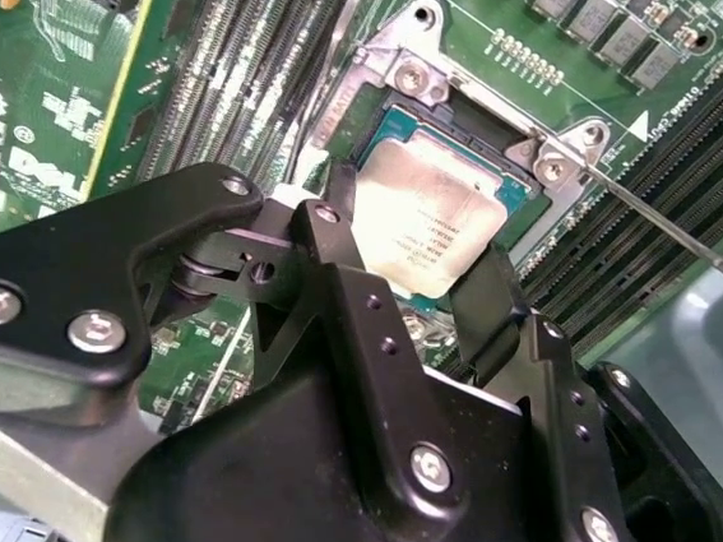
> Find the depth of the cpu at (x=431, y=218). [centimetres] Return JSON.
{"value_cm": 15}
> If I drew a straight line from the cpu at (x=431, y=218) to the open socket at (x=407, y=79), how long would it be? [centimetres] Return JSON.
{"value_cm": 4}
> The surface at (x=321, y=248) and the open socket at (x=407, y=79): which one is nearer to the camera? Return JSON.
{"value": "surface at (x=321, y=248)"}
> Which is the more distant of the surface at (x=527, y=96) and the surface at (x=574, y=330)? Return JSON.
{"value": "surface at (x=574, y=330)"}
> Relative to the camera, is the surface at (x=589, y=316) nearer than the surface at (x=402, y=18)? Return JSON.
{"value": false}
